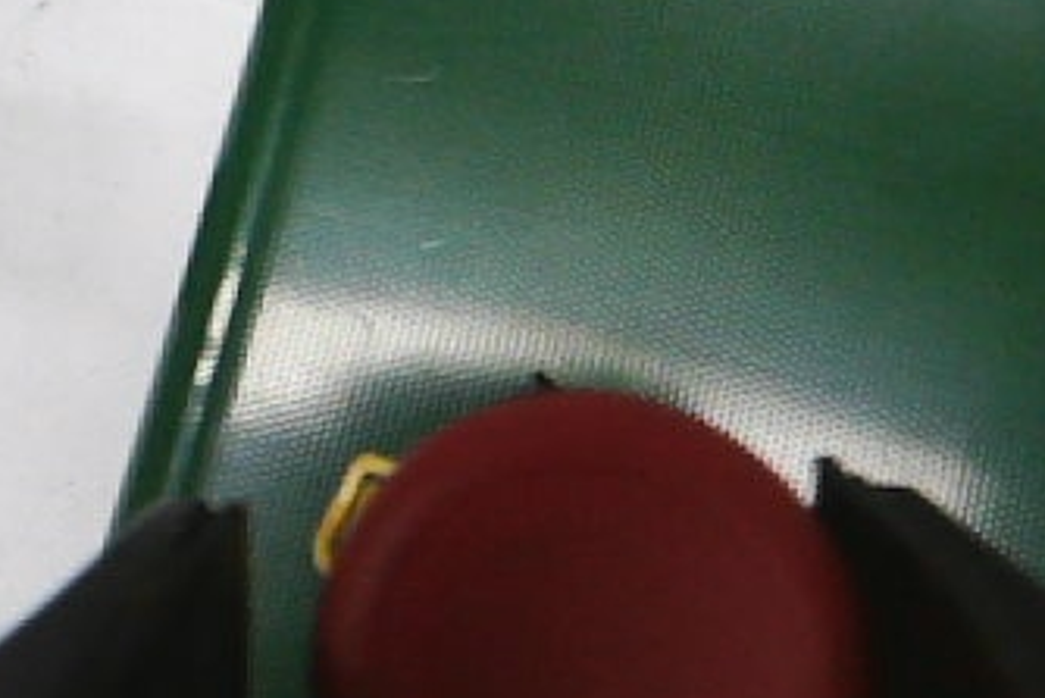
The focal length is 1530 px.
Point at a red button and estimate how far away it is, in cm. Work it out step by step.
Pixel: (589, 683)
Edge pixels: (314, 677), (865, 677)
Size in pixels = 865 - 314 = 551 px
Real size: about 3.9 cm
Depth = focal length * real size / size in pixels = 1530 * 3.9 / 551 = 10.8 cm
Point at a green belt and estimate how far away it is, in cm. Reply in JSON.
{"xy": [927, 186], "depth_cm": 18.5}
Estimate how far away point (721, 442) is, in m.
0.112
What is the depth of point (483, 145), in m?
0.187
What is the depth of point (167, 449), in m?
0.185
